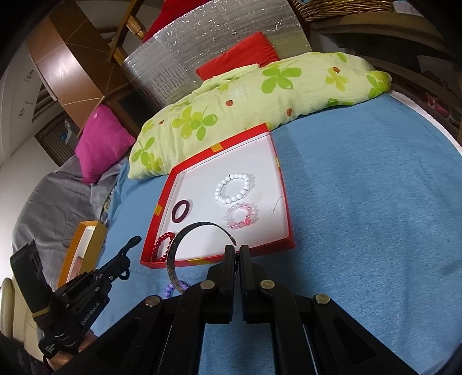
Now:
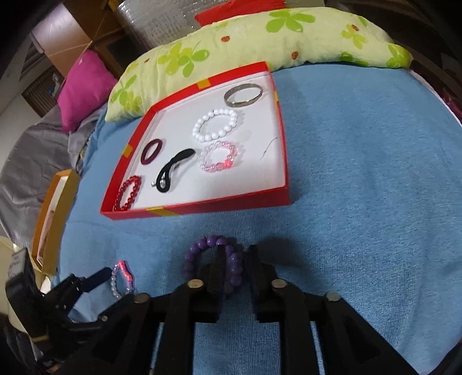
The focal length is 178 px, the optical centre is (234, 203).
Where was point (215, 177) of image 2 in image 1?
[239, 233]
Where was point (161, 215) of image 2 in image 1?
[198, 264]
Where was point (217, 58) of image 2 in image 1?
[225, 122]
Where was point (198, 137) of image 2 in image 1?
[220, 200]
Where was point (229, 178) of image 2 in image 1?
[249, 232]
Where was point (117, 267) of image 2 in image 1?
hidden
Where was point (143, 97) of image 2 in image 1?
[163, 159]
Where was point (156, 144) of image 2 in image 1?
[184, 205]
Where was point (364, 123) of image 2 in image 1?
[350, 169]
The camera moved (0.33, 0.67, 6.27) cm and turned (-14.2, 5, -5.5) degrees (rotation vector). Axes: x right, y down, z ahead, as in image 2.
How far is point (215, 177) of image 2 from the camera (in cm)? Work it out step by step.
In image 1: (239, 233)
Lens distortion: small
Without the rotation = (239, 233) rotated by (14.2, -5, 5.5) degrees = (223, 188)
Parallax in y = 188 - 177 = 11 px
Pixels from centre = 188 - 203 = -15 px
Depth = (focal length * move down - pixels from centre * move ahead) / parallax = (178 * 0.67 - (-15) * 6.27) / 11 = (119.26 - (-94.05)) / 11 = 213.31 / 11 = 19.4 cm
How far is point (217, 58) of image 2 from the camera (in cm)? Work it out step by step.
In image 1: (225, 122)
Lens distortion: too large to triangulate
Depth by eye: about 26.8 cm
